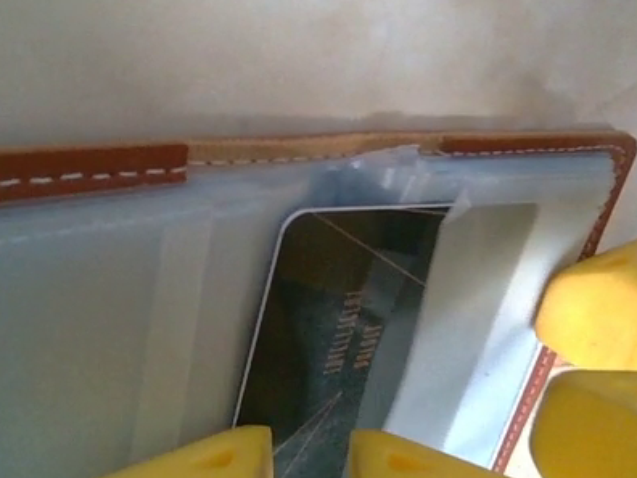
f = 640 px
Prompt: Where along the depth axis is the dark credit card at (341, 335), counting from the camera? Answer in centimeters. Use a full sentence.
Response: The depth of the dark credit card at (341, 335) is 9.7 cm.

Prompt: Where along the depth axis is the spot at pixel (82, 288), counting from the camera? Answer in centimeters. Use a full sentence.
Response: The depth of the spot at pixel (82, 288) is 7.0 cm.

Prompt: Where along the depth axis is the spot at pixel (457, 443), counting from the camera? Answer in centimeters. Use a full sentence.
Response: The depth of the spot at pixel (457, 443) is 14.3 cm.

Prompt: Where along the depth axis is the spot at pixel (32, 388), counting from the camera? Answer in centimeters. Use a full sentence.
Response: The depth of the spot at pixel (32, 388) is 7.2 cm.

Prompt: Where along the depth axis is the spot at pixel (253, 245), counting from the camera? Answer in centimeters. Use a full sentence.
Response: The depth of the spot at pixel (253, 245) is 8.1 cm.

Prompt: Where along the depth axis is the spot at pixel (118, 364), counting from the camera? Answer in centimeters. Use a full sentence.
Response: The depth of the spot at pixel (118, 364) is 7.8 cm.

